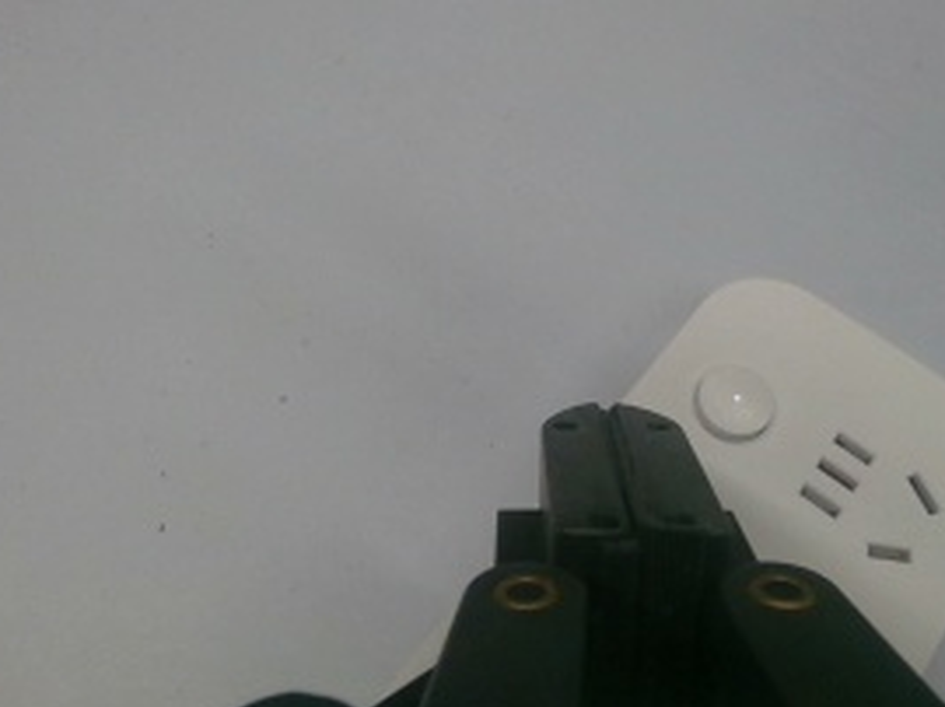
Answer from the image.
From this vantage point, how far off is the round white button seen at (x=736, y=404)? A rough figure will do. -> Around 0.14 meters.
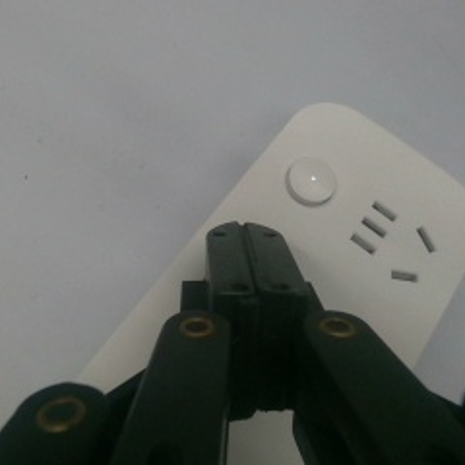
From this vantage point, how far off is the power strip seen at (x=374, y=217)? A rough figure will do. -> Around 0.12 meters.
